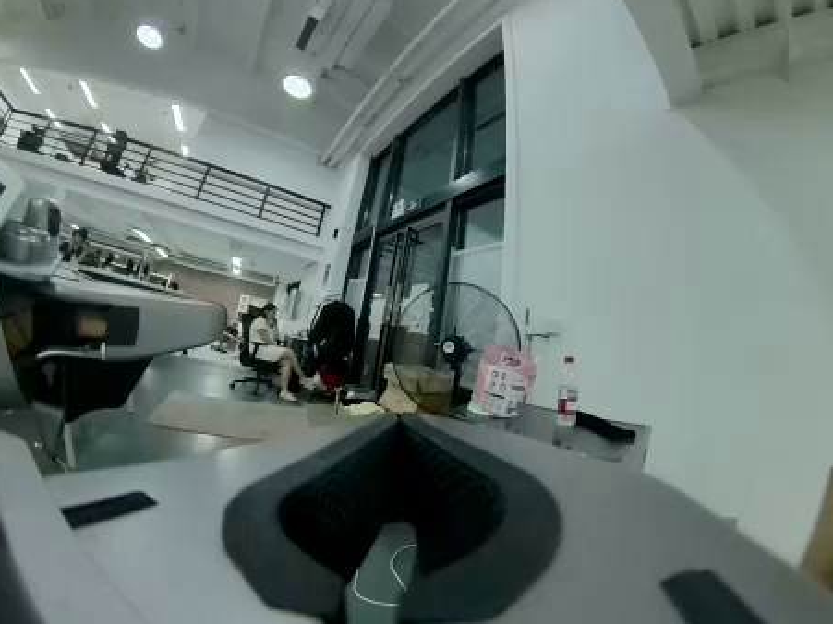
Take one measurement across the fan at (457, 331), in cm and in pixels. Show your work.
Physical size ≈ 90.4 cm
Edge pixels: (402, 391), (492, 295)
Apparent size = √((492 − 402)² + (391 − 295)²) = 132 px
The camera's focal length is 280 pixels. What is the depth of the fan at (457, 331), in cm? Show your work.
Depth = focal length × physical size ÷ apparent size = 280 × 90.4 ÷ 132 = 191.8 cm
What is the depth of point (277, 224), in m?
4.878
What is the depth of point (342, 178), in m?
5.466
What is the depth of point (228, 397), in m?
2.657
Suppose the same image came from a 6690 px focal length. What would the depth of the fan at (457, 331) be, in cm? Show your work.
Depth = focal length × physical size ÷ apparent size = 6690 × 90.4 ÷ 132 = 4581.6 cm
